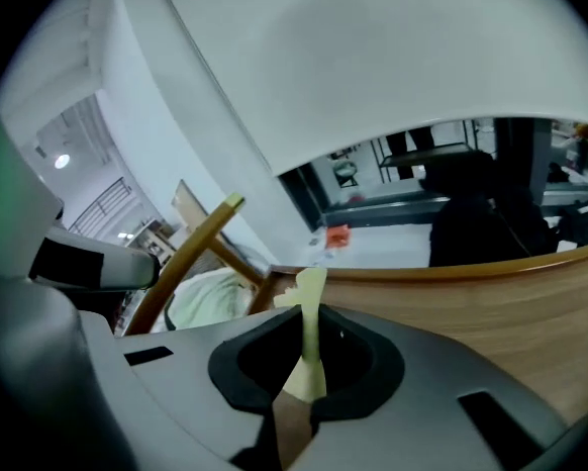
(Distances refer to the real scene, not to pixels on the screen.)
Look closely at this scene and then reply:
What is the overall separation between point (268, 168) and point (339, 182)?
820 millimetres

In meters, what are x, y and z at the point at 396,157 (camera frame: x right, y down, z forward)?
(0.772, -0.602, 0.928)

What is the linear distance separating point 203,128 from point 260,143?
8.07 inches

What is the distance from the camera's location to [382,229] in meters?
0.56

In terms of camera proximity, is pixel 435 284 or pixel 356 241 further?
pixel 356 241

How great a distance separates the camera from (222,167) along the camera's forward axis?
46.8cm

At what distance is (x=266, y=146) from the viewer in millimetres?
510

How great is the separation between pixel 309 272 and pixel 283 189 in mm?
580

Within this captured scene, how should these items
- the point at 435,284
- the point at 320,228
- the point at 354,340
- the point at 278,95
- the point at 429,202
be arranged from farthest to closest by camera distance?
the point at 320,228, the point at 429,202, the point at 278,95, the point at 435,284, the point at 354,340

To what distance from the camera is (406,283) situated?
124mm

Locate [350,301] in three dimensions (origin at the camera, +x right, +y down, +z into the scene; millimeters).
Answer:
(60, 72, 151)

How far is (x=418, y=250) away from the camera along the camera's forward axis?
1.330 feet

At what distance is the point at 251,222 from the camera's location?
21.72 inches

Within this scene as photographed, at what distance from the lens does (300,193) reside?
28.14 inches

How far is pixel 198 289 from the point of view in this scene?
0.60 meters

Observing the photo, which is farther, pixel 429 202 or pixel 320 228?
pixel 320 228

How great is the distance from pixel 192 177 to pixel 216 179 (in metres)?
0.19

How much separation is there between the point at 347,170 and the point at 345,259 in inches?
35.61

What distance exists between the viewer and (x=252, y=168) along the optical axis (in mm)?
543

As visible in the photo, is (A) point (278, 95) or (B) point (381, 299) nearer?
(B) point (381, 299)

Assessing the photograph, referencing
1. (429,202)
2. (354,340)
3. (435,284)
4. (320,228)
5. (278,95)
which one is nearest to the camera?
(354,340)

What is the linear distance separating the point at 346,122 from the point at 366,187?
0.67 metres

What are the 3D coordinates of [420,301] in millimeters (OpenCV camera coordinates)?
(115, 62, 106)
